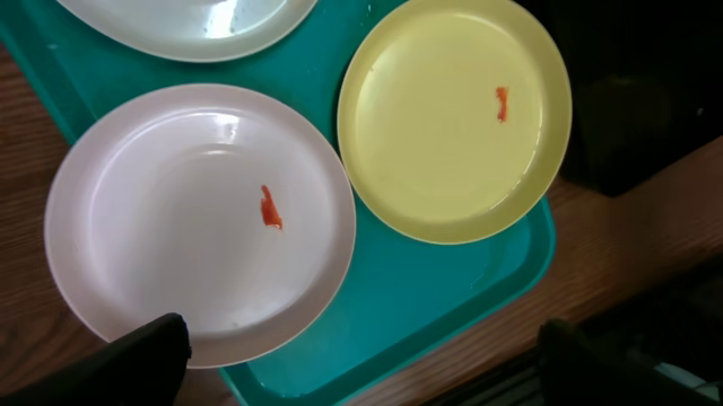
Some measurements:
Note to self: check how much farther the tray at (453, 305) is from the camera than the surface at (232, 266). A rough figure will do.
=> 0.07 m.
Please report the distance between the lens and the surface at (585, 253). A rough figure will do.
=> 0.37 m.
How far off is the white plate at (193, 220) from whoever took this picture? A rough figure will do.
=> 0.25 m.
